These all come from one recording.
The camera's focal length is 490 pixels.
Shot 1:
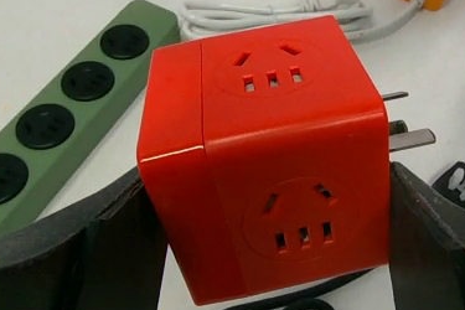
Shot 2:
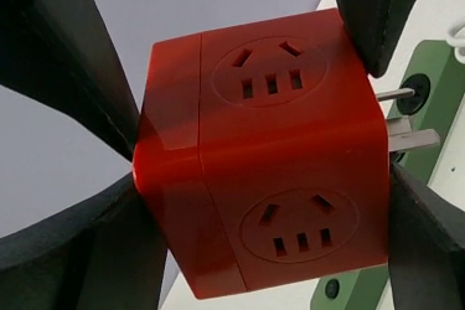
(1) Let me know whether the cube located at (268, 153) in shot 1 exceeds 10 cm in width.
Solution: no
